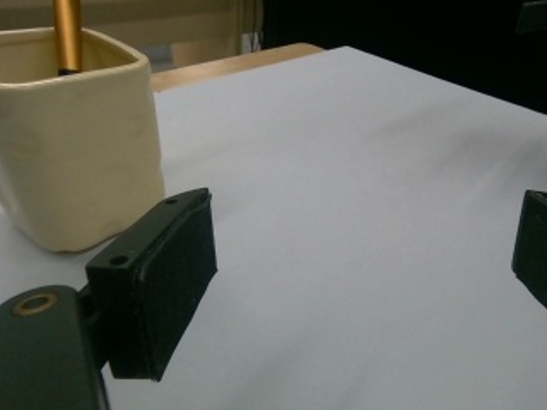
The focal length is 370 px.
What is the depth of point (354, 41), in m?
1.114
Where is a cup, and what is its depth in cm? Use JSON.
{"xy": [60, 132], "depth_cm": 18.3}
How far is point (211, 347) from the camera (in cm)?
20.0
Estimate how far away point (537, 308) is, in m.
0.258
